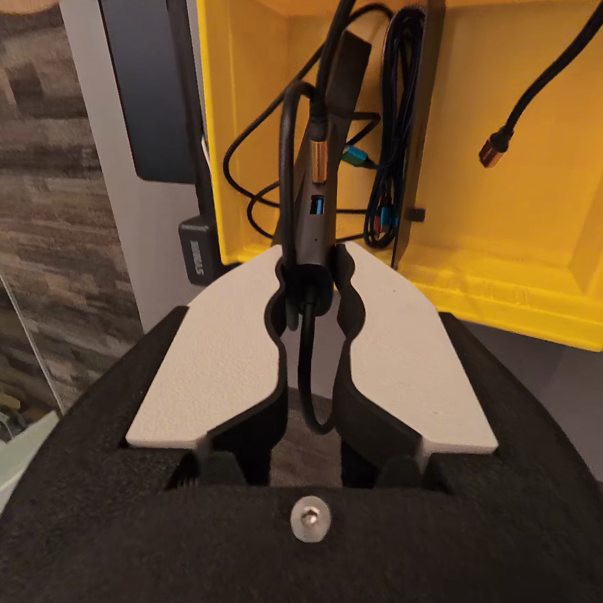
Prompt: How do the spot at pixel (167, 331) and the spot at pixel (206, 546) compare, which is closer to the camera?
A) the spot at pixel (167, 331) B) the spot at pixel (206, 546)
Response: B

Prompt: Give me the range from the camera to the spot at pixel (142, 171).
A) 1.34 m B) 0.44 m C) 0.64 m D) 0.92 m
Response: B

Prompt: Camera-to-spot at pixel (350, 393) range?
A) 0.04 m B) 0.07 m C) 0.02 m
Response: B

Prompt: How far into the scene is the spot at pixel (518, 32), counting from the camera?
A) 1.03 m B) 2.20 m C) 0.23 m D) 0.48 m
Response: C

